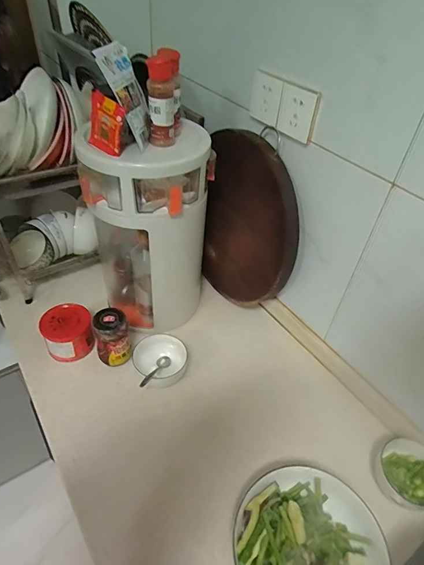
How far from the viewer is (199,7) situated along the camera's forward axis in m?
0.872

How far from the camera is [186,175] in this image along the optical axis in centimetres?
60.5

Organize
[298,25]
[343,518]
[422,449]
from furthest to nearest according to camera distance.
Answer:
[298,25] → [422,449] → [343,518]

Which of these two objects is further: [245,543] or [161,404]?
[161,404]

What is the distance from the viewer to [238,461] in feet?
2.181

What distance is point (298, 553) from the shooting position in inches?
19.80

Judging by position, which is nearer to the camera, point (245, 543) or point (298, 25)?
point (245, 543)

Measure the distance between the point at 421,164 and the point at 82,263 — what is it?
0.730 metres

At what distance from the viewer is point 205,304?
89.7 centimetres

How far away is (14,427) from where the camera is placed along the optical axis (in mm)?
936

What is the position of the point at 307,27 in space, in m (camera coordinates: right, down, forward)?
(0.269, -0.714, 1.044)

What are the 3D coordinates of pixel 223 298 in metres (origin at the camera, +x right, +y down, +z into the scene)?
(0.029, 0.040, 0.897)

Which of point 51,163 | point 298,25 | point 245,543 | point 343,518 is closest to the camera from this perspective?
point 245,543

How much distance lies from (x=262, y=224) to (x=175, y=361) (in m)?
0.367

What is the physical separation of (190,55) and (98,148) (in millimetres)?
537

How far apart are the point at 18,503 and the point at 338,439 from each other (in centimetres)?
104.2

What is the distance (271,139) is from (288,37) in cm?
54.3

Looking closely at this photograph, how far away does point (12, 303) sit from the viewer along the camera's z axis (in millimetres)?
823

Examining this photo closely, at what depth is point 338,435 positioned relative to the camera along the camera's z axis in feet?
2.257

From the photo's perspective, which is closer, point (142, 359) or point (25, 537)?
point (142, 359)

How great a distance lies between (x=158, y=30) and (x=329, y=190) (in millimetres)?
535

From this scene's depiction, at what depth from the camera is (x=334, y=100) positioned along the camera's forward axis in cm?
57.5

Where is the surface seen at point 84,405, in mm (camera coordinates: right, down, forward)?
(-247, 240, 709)
